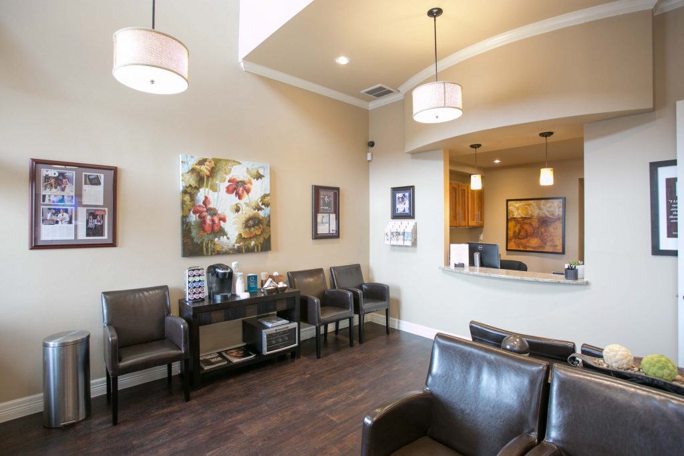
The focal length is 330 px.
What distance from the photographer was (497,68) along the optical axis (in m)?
3.35

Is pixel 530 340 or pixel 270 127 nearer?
pixel 530 340

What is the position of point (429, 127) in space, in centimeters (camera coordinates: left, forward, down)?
(-107, 404, -122)

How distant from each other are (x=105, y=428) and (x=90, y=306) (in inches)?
40.9

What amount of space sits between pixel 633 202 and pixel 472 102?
1741mm

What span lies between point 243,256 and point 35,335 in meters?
1.89

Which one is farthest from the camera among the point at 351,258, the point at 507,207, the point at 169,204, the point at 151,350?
the point at 507,207

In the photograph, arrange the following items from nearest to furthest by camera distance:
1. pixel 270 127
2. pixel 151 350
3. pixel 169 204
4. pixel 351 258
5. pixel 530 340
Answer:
pixel 530 340
pixel 151 350
pixel 169 204
pixel 270 127
pixel 351 258

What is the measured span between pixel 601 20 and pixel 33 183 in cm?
495

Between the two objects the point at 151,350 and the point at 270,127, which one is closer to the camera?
the point at 151,350

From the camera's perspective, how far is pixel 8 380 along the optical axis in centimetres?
262

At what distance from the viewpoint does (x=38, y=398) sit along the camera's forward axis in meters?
2.72

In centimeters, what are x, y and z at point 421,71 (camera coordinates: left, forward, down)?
(-97, 407, -193)

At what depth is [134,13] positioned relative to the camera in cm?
312

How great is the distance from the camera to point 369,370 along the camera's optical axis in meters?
3.51

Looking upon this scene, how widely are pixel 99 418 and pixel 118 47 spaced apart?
2717 mm

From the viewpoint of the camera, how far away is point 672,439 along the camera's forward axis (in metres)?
1.17

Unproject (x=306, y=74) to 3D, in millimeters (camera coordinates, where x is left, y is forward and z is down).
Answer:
(441, 4176, -1934)

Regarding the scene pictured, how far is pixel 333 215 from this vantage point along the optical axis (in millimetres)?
4805

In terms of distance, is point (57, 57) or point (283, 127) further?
point (283, 127)

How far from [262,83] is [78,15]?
1764mm

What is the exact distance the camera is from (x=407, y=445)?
1690 millimetres

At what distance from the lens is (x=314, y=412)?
8.92ft
